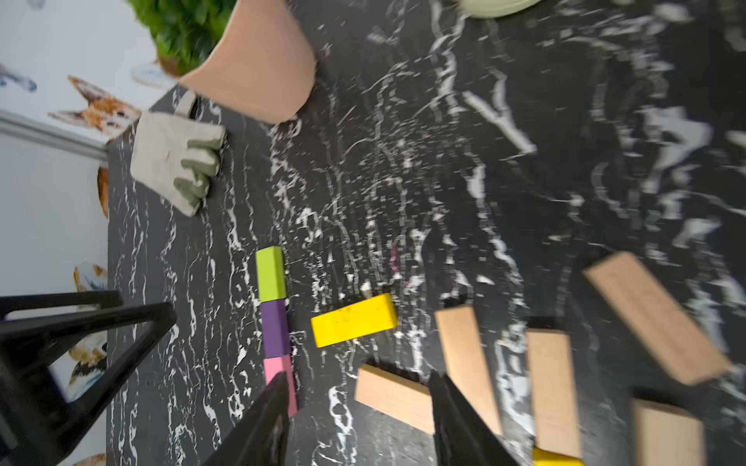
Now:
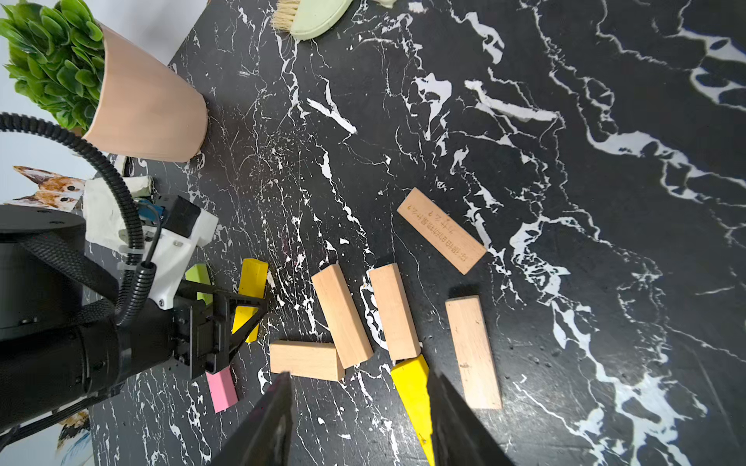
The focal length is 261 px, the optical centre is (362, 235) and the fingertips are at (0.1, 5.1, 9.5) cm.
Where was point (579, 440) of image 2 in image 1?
out of view
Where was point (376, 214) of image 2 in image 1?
[542, 262]
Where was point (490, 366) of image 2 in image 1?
out of view
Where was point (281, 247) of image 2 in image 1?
[390, 260]
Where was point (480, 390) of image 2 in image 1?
out of view
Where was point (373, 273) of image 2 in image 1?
[534, 338]
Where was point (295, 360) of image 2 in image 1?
[394, 399]
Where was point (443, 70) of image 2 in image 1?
[700, 107]
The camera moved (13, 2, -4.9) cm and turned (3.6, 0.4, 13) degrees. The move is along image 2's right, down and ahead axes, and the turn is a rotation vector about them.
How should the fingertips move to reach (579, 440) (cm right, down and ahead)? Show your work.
Same point in image 1: out of view, so can't triangulate
Estimated depth ≈ 17.7 cm
Right of the camera ≈ 14.8 cm
Down from the camera ≈ 13.0 cm
From the fingertips = (right, down, depth) - fingertips = (14.8, 13.0, 17.7) - (0.1, 5.1, 9.5) = (14.7, 7.9, 8.2) cm
Between the fingers? no
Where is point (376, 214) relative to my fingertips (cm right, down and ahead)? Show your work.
Same point in image 1: (542, 262)
Lens distortion: small
With the camera's turn undone = (542, 262) rotated by (-3.6, -0.4, -13) degrees = (543, 237)
Shift in x = 543 - 376 = 167 px
Pixels from centre = 543 - 362 = 181 px
Depth = (focal length * move right - pixels from centre * move ahead) / shift = (261 * 13 - 181 * (-4.9)) / 167 = (3393 - (-886.9)) / 167 = 4279.9 / 167 = 25.6 cm
Right of the camera = (x - centre x) * depth / focal length = (376 - 362) * 25.6 / 261 = 1.4 cm
Down from the camera = (y - centre y) * depth / focal length = (214 - 235) * 25.6 / 261 = -2.1 cm
From the fingertips = (right, down, depth) - fingertips = (1.4, -2.1, 25.6) - (0.1, 5.1, 9.5) = (1.3, -7.2, 16.1) cm
Between the fingers? no
